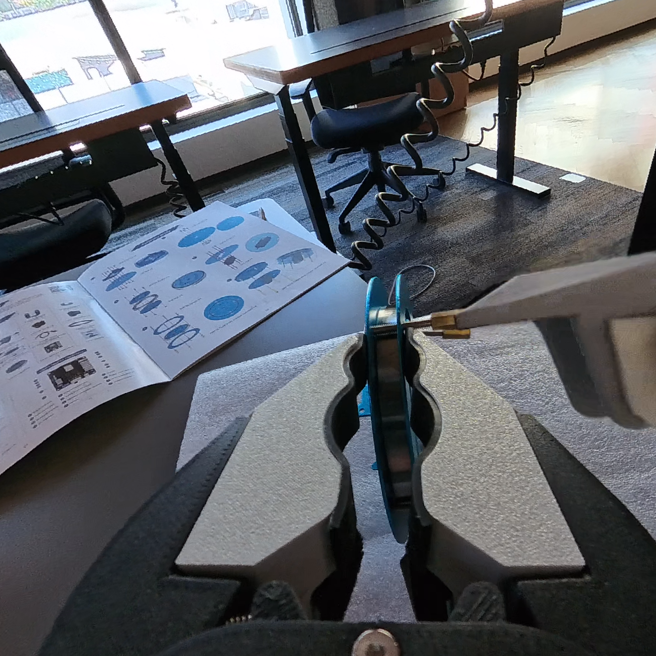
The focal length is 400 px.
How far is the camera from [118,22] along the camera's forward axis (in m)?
2.928

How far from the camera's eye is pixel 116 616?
0.059 meters

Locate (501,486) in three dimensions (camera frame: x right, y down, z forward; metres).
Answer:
(0.033, 0.030, 0.070)

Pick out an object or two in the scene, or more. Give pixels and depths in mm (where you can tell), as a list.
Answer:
- blue double-disc assembly [375, 309]: 150 mm
- open illustrated booklet [115, 324]: 454 mm
- coiled cable [417, 138]

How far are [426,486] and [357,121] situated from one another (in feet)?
6.612

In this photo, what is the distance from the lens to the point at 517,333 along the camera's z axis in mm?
273

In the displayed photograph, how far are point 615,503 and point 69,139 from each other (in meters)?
1.346

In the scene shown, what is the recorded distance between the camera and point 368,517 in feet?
0.679

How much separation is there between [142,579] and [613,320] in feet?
0.462

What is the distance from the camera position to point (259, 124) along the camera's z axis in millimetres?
3166

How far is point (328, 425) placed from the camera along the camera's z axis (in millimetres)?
91

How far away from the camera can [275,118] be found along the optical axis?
10.420ft

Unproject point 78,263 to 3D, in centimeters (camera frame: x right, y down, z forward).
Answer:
(-83.3, -20.4, 159.4)

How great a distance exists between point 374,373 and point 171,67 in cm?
359.5

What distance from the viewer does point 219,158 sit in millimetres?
3189
